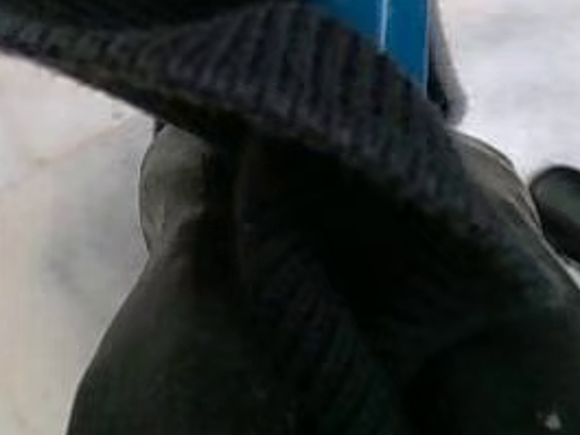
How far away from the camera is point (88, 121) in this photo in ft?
2.52

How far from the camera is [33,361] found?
0.75 metres

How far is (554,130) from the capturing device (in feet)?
2.53

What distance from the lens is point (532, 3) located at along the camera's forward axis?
783 millimetres

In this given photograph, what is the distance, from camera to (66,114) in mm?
766

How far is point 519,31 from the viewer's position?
0.78 meters

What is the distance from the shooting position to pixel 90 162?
0.76 m

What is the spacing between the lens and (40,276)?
0.75 m

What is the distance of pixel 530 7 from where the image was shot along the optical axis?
782 mm

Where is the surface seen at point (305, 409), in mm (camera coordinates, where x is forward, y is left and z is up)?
(59, -1, -12)
